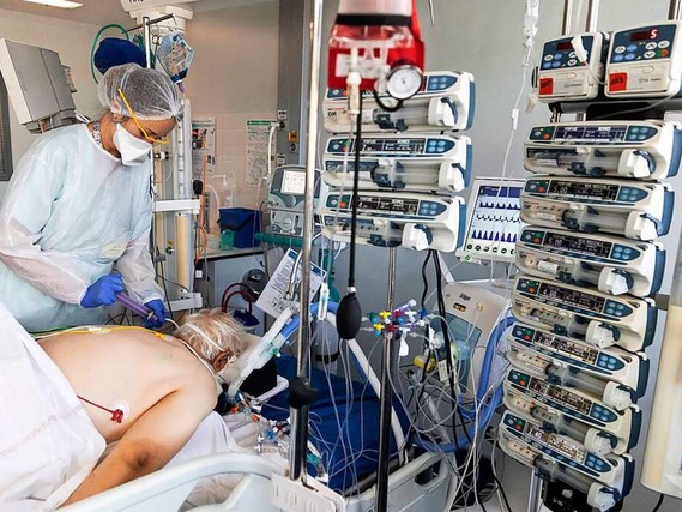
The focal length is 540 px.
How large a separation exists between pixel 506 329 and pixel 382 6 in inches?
49.8

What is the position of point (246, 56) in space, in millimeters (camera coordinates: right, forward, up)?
(-693, 3937, 1456)

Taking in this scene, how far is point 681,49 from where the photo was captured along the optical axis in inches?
45.4

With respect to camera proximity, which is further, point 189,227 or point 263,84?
point 263,84

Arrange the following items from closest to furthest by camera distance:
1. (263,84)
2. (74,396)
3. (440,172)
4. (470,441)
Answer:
1. (440,172)
2. (74,396)
3. (470,441)
4. (263,84)

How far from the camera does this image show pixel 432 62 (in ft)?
9.07

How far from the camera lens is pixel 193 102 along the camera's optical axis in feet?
14.7

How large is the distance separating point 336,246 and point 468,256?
22.2 inches

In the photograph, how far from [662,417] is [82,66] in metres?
5.23

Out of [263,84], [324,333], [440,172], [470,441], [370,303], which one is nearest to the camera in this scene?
[440,172]

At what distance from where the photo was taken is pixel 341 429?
1.86 meters

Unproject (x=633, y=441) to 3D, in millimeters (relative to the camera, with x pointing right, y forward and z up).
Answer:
(721, 1318, -458)

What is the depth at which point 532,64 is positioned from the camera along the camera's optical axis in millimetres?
2429

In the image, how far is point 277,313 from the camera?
2500 mm

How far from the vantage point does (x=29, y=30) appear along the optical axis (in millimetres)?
4592

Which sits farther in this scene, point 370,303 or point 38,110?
point 370,303

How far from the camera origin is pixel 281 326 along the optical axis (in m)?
1.74

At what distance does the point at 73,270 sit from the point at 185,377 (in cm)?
81

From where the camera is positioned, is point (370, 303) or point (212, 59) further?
point (212, 59)

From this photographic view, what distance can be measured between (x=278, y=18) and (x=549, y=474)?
3180mm

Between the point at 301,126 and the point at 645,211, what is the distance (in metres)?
2.58

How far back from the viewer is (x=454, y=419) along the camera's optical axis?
74.4 inches

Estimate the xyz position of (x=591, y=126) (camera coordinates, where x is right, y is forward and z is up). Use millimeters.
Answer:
(610, 1303, 315)
